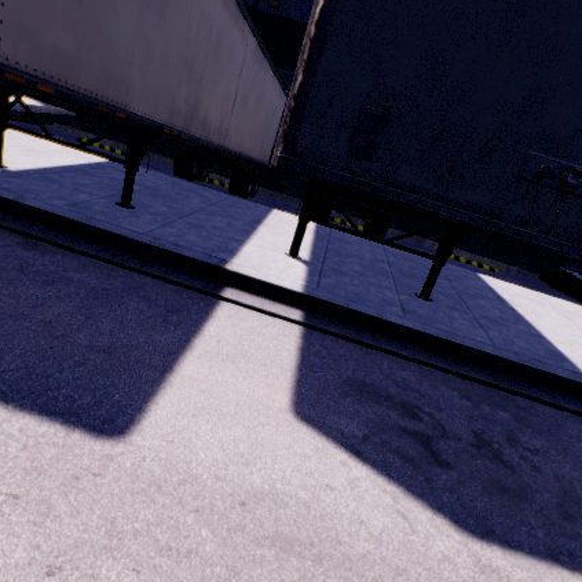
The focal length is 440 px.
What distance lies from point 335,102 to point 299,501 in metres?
2.84

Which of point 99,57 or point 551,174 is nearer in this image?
point 551,174

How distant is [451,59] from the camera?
10.8 ft

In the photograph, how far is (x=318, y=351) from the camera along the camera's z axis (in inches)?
192

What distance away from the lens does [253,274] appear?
18.9ft

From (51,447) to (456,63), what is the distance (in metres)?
3.71

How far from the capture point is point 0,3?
352 centimetres

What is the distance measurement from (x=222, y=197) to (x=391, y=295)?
510 cm

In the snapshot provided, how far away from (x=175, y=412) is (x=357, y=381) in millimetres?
2005

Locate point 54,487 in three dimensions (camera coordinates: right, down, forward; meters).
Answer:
(-1.32, 1.10, 2.30)

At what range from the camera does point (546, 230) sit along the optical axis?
345 centimetres

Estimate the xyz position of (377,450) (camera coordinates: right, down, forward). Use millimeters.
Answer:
(701, 1309, 3494)

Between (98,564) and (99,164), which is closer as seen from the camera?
(98,564)

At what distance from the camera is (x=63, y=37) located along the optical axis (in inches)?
171

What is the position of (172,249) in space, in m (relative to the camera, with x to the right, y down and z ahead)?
(-1.55, -0.51, 5.75)

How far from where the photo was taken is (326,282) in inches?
254

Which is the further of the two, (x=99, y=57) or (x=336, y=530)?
(x=99, y=57)

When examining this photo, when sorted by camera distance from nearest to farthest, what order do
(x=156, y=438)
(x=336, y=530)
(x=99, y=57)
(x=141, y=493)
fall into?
(x=141, y=493), (x=336, y=530), (x=156, y=438), (x=99, y=57)

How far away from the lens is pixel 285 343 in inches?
190

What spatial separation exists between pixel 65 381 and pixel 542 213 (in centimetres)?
378

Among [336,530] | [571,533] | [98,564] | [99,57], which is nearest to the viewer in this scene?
[98,564]

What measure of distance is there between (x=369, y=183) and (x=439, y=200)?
1.80 feet

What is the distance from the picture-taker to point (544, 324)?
26.0 feet
